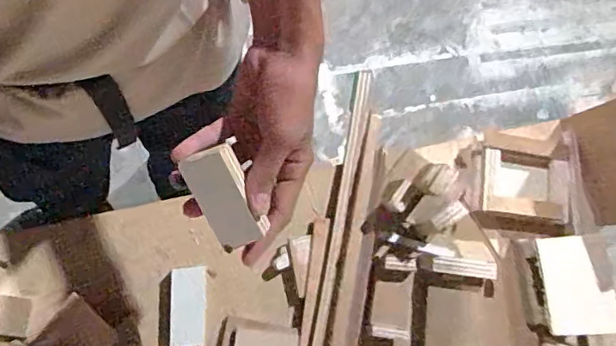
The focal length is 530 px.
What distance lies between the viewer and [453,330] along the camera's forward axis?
0.61 metres

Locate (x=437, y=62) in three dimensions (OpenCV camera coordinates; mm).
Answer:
(361, -322, 1571)

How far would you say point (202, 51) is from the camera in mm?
458

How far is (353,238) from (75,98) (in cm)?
34.2

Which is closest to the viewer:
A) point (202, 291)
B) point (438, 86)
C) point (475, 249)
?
point (202, 291)

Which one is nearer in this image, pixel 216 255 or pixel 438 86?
pixel 216 255

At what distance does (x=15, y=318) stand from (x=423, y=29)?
1.34 meters

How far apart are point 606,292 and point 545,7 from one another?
4.262 ft

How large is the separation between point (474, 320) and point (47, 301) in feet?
1.52

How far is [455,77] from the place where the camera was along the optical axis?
158.9 cm

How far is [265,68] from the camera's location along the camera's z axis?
15.28 inches

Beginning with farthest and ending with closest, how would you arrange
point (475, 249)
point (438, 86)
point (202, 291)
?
point (438, 86) → point (475, 249) → point (202, 291)

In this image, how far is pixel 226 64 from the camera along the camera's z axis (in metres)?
0.53

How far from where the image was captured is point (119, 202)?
1376 millimetres

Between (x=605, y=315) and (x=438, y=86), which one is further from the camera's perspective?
(x=438, y=86)

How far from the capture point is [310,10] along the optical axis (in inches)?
14.92

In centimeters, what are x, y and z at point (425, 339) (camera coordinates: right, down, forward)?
(12.1, 17.8, 61.1)

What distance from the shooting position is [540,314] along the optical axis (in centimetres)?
62.7

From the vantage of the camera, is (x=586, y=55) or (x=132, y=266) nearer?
(x=132, y=266)

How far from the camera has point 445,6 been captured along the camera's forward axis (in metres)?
1.60

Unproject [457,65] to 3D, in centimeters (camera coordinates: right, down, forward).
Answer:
(42.2, -31.6, 160.0)

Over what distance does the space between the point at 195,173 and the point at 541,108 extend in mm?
1431

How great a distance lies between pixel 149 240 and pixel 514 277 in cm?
41.1
